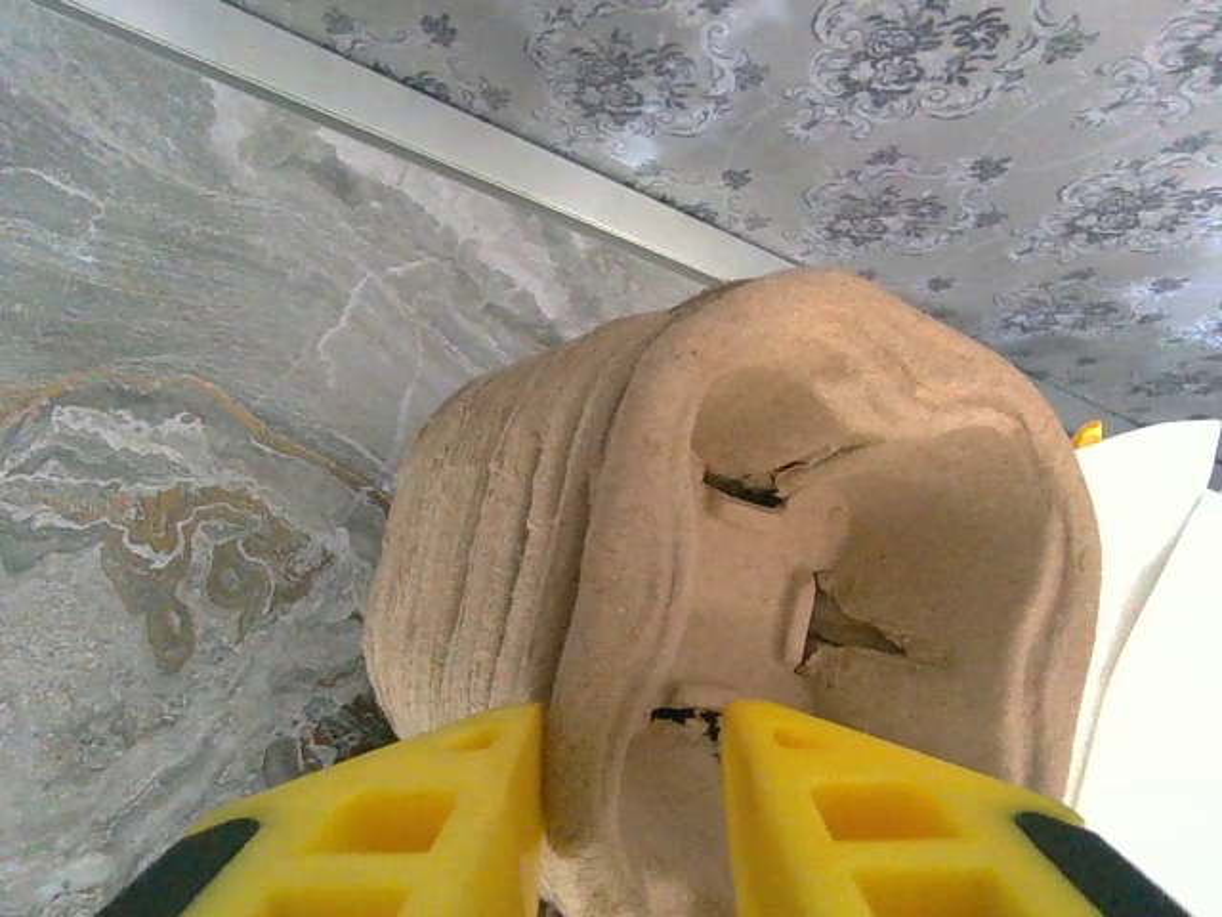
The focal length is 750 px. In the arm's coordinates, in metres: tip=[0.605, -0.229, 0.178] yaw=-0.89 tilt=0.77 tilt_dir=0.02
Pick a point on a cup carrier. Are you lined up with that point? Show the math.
Cup carrier: at (575, 518)
Where the gripper would land if it went straight down: (630, 741)
Offset right in the image ≈ -0.003 m
Offset up in the image ≈ 0.028 m
Image right, in the arm's axes = (cos(yaw), sin(yaw)) = (cos(-0.89), sin(-0.89)) = (0.629, -0.777)
Image up, in the arm's axes = (-sin(yaw), cos(yaw)) = (0.777, 0.629)
Move = offset right × image right + offset up × image up = -0.003 × (0.629, -0.777) + 0.028 × (0.777, 0.629) = (0.020, 0.020) m
Goal = tip + move = (0.605, -0.229) + (0.020, 0.020) = (0.625, -0.209) m
Length of the move = √(0.020² + 0.020²) = 0.028 m
Lined up (within 0.02 m)? 0.028 ≥ 0.02, so no
